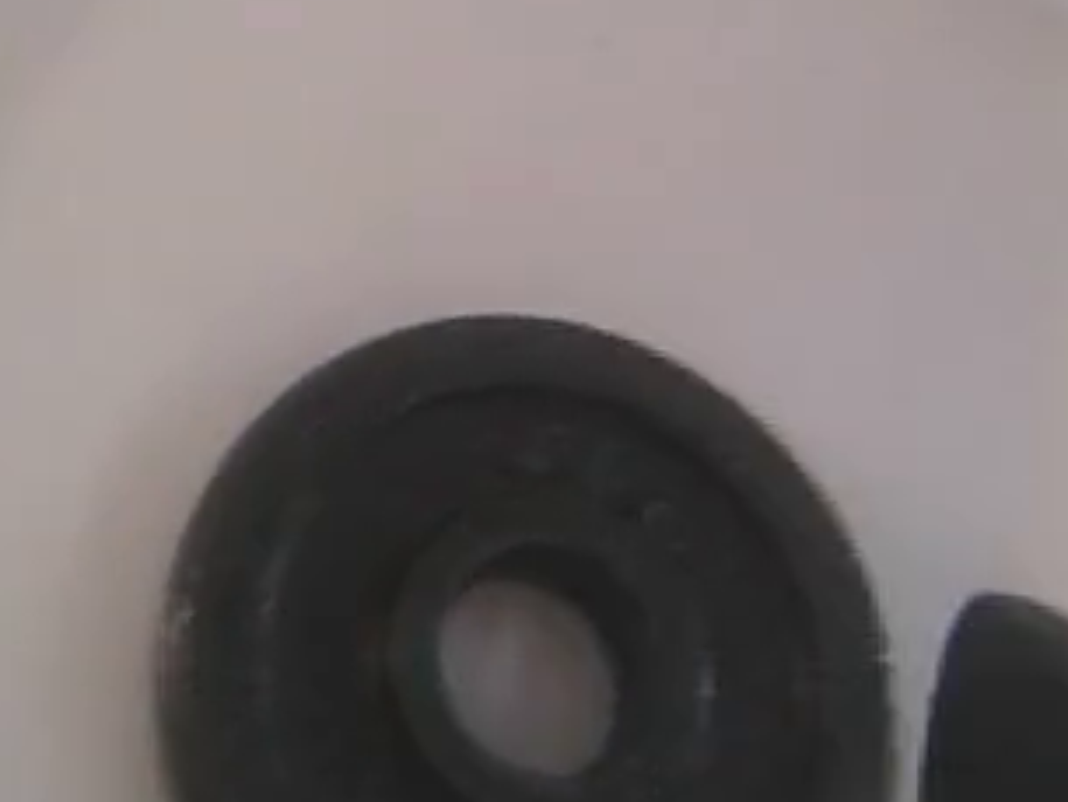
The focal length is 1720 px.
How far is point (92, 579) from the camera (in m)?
0.222
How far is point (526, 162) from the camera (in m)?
0.265
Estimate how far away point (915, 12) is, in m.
0.292
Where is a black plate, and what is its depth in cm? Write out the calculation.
Pixel: (723, 716)
Opposite edges: (163, 672), (887, 747)
Apparent span = √((887 - 163)² + (747 - 672)²) = 728 px
Physical span ≈ 8.9 cm
Distance = focal length · physical span / apparent span = 1720 · 8.9 / 728 = 21.0 cm
